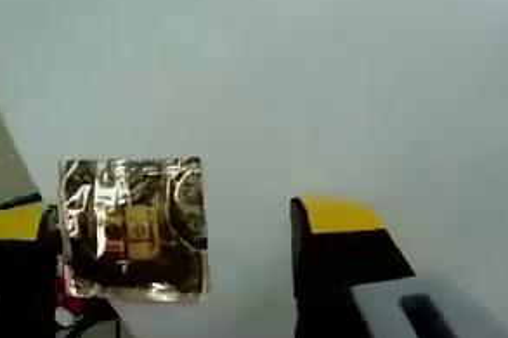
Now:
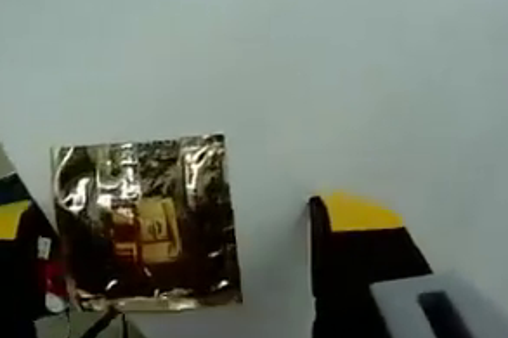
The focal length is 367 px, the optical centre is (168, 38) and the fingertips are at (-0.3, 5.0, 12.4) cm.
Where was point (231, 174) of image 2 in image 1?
[207, 189]
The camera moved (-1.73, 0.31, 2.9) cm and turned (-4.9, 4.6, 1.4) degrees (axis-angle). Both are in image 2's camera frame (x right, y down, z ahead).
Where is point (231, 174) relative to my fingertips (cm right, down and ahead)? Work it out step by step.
Same point in image 1: (207, 189)
Lens distortion: small
Corrected for the turn = (207, 189) rotated by (4.9, -4.6, -1.4) degrees = (180, 152)
Disparity in x = 180 − 231 = -51 px
Pixels from centre = 180 − 168 = 12 px
Depth = (focal length × move right − pixels from centre × move ahead) / disparity = (367 × (-1.73) − 12 × 2.9) / (-51) = (-634.91 − 34.8) / (-51) = -669.71 / (-51) = 13.1 cm
Right of the camera ≈ 2.4 cm
Down from the camera ≈ 5.2 cm
From the fingertips = (right, down, depth) − fingertips = (2.4, 5.2, 13.1) − (-0.3, 5.0, 12.4) = (2.7, 0.2, 0.7) cm
If I closed now, would that point be between the fingertips? maybe
